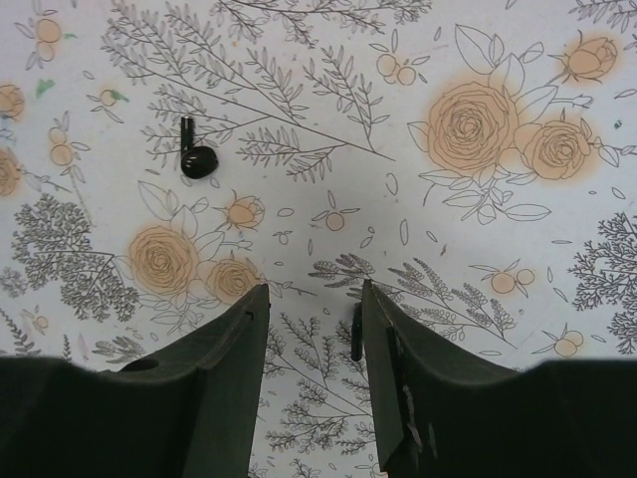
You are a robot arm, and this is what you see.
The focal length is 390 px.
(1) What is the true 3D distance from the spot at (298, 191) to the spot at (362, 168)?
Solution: About 3.4 cm.
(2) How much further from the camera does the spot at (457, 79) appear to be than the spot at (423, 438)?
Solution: About 11.3 cm.
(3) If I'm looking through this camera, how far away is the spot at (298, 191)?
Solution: About 19.7 cm.
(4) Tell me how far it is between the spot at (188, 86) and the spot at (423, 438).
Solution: About 18.7 cm.
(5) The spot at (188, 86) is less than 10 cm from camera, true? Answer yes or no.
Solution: No.
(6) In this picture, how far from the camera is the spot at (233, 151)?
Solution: About 19.6 cm.
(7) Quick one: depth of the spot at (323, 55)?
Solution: About 18.1 cm.
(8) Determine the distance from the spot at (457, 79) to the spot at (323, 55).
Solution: About 6.2 cm.
